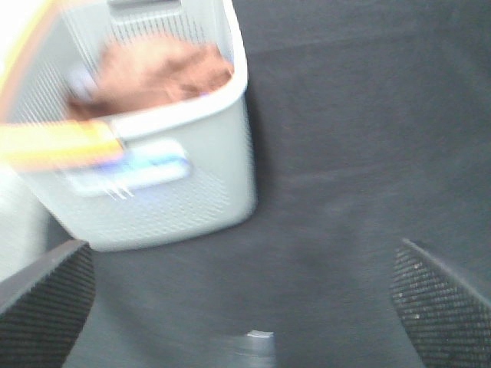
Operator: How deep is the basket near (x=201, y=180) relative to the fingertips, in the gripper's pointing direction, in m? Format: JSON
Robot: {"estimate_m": 0.258}
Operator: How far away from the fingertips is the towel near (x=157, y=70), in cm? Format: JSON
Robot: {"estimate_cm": 44.5}
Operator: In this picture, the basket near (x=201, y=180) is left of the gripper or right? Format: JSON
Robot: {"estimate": "left"}
